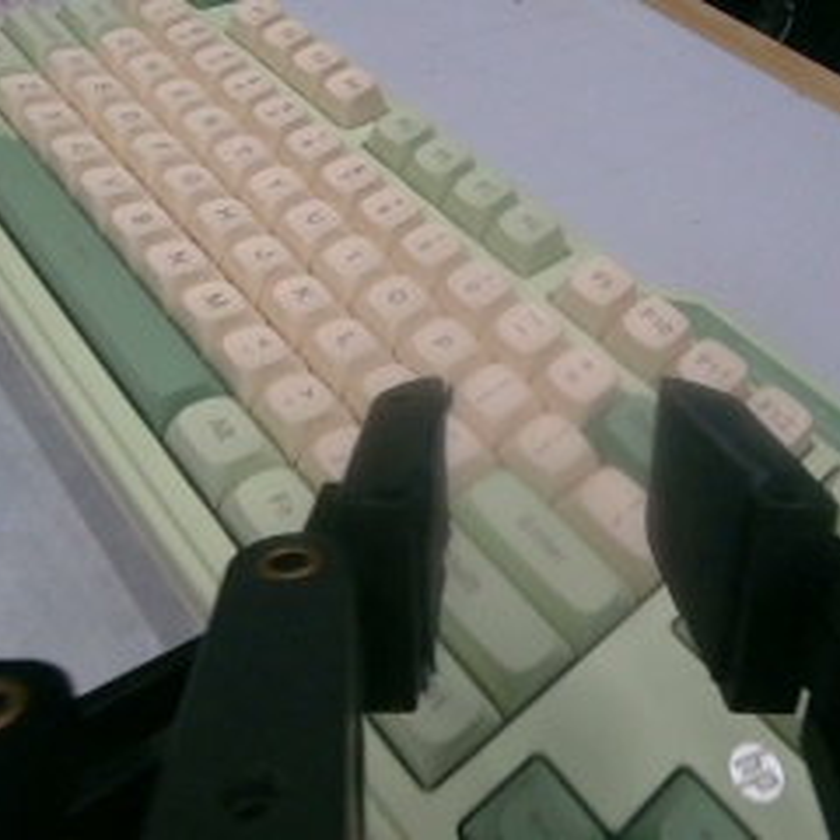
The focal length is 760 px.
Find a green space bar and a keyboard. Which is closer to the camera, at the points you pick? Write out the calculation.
Green space bar: pixel (159, 369), depth ~ 17.0 cm
Keyboard: pixel (246, 250), depth ~ 19.8 cm
Depths: 17.0 < 19.8
Closer to the camera: green space bar
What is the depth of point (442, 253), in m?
0.203
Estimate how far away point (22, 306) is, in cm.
18.7
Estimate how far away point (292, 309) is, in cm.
18.7
